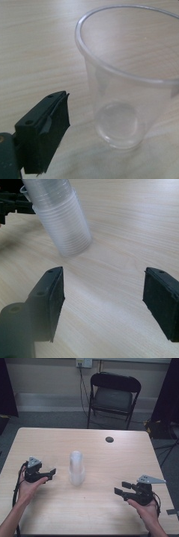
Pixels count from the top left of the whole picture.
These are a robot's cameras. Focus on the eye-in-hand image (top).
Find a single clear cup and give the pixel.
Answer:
(143,74)

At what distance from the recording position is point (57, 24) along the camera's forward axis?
0.866 feet

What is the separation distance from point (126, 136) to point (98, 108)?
37 mm

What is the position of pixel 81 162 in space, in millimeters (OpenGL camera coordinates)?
(-6, -58, -131)

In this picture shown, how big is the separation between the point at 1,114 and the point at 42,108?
0.100m

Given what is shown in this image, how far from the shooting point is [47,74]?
0.637 ft

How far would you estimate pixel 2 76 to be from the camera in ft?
0.629

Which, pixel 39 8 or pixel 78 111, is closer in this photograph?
pixel 78 111

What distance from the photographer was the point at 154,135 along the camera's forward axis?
0.471 feet

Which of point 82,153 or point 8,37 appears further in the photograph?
point 8,37

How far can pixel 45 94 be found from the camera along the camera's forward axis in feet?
0.575

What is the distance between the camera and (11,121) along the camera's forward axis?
15.6 cm

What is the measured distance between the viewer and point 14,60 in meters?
0.209

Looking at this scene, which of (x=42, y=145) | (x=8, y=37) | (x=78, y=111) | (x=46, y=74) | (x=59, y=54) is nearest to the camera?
(x=42, y=145)

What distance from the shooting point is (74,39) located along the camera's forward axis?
238 millimetres

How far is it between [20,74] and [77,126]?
0.307 ft

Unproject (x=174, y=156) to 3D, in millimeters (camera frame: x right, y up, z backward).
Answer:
(74, -58, -130)

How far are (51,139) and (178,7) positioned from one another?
15.12 inches
